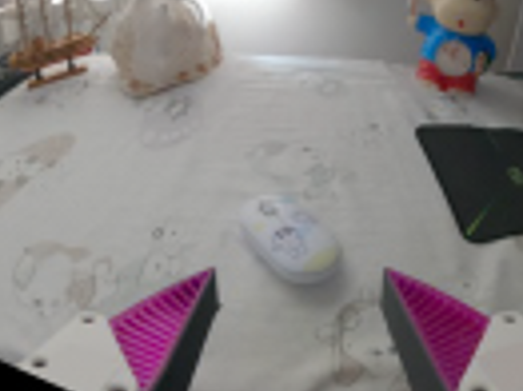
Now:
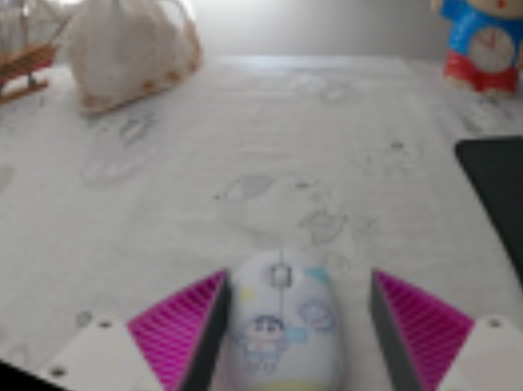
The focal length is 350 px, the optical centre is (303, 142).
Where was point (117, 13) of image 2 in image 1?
[164, 18]
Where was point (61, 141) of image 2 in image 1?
[114, 115]
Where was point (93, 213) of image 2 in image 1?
[156, 165]
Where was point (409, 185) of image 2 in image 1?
[380, 153]
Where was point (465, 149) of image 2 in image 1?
[423, 131]
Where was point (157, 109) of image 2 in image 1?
[192, 94]
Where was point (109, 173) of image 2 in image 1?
[163, 139]
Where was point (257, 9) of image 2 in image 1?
[263, 13]
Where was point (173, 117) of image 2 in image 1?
[206, 100]
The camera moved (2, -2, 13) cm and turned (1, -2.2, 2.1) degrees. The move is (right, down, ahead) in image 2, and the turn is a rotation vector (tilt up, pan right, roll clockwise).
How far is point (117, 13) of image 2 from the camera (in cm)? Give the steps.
Same point in image 1: (164, 18)
Lens distortion: too large to triangulate
Estimated depth ~ 34.4 cm
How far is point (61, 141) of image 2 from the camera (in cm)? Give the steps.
Same point in image 1: (114, 115)
Lens distortion: too large to triangulate
Estimated depth ~ 32.5 cm
